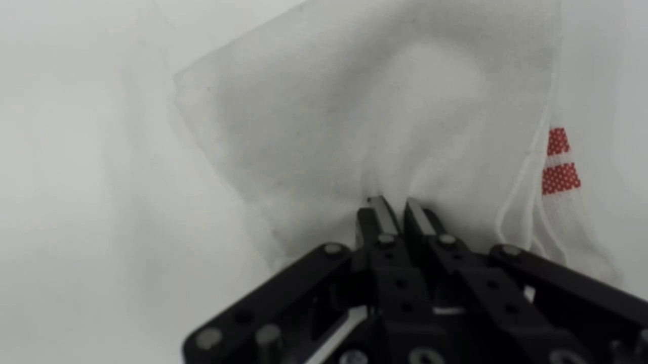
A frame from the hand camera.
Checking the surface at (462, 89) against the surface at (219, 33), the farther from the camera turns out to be the surface at (219, 33).
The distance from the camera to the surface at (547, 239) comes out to 16.3 cm.
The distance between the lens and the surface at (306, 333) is 11.3 cm.
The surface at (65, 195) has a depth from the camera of 22.4 cm.
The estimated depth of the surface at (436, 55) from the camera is 15.1 cm.
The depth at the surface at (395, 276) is 10.2 cm.
